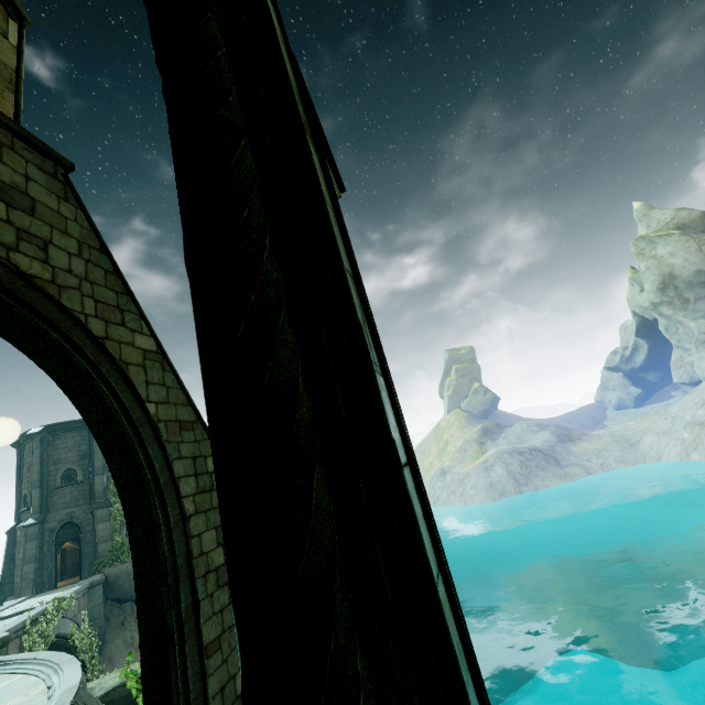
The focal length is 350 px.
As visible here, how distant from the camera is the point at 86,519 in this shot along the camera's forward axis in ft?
72.9

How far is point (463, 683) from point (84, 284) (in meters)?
6.12

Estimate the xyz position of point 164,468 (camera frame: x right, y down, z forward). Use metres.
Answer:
(-2.90, 1.79, 5.44)

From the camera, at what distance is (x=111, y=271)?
222 inches

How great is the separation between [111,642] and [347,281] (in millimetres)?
26585

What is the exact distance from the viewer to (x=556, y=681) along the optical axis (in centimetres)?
1073

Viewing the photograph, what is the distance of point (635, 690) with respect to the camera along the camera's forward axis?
969 centimetres

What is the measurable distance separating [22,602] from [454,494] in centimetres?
3837

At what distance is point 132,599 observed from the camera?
20.4 m

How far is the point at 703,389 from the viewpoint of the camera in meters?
36.3

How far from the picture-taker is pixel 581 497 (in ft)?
110

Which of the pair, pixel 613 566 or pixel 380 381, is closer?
pixel 380 381

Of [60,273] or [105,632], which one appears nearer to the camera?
[60,273]

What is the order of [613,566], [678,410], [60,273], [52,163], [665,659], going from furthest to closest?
[678,410]
[613,566]
[665,659]
[52,163]
[60,273]

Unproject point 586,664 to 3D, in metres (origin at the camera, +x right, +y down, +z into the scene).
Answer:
(7.33, 9.77, 11.03)

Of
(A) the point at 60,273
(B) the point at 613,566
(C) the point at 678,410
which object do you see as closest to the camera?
(A) the point at 60,273

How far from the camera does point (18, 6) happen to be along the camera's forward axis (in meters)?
5.43

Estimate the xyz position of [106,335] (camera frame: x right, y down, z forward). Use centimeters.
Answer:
(-358, -25, 513)

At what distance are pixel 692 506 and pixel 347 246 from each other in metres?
39.6

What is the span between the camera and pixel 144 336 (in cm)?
585

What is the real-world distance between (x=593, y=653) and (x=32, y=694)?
15137mm

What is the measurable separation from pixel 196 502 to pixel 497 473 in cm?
4141

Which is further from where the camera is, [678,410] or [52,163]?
[678,410]
